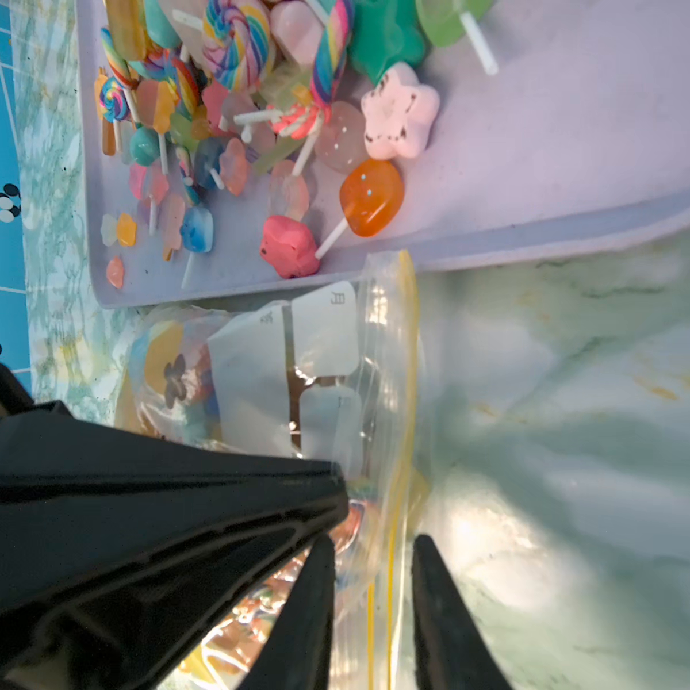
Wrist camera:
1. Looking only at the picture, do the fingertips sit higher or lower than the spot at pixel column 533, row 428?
lower
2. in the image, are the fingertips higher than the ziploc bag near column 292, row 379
no
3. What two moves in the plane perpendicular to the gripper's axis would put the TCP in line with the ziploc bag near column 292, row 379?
2.3 centimetres left, 2.2 centimetres up
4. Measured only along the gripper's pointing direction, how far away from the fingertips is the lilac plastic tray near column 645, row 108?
around 3.3 centimetres
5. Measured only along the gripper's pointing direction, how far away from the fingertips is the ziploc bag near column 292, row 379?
around 4.1 centimetres
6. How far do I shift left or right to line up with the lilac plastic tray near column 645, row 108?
6.0 centimetres right
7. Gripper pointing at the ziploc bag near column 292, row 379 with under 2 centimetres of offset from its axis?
no
